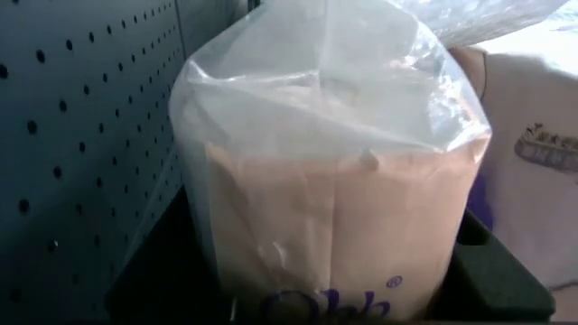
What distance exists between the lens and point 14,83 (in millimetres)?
137

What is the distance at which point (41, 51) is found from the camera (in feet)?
0.509

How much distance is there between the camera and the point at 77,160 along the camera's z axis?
178mm

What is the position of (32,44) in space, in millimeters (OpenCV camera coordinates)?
(-128, -62, 150)

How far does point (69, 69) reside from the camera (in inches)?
6.92

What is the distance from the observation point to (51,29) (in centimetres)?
16.3

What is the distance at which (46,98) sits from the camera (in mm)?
156

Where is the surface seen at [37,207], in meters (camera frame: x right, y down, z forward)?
(-0.123, 0.019, 0.146)

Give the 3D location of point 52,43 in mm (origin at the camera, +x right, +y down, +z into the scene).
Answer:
(-129, -68, 163)

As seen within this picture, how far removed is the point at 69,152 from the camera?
17.2 cm

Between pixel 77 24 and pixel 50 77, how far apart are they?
4.9 cm

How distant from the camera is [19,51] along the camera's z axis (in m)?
0.141

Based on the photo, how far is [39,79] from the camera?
0.496ft
